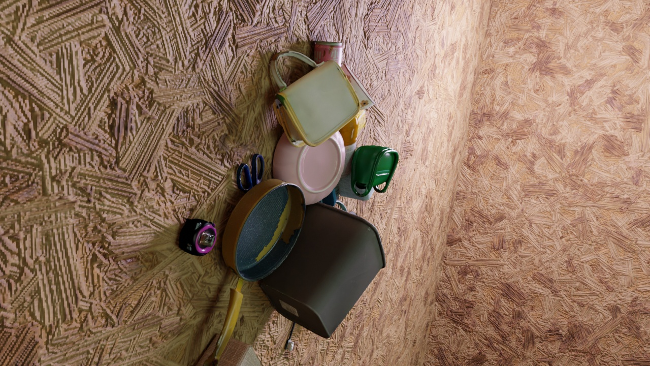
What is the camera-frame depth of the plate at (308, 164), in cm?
96.0
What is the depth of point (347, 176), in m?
1.149
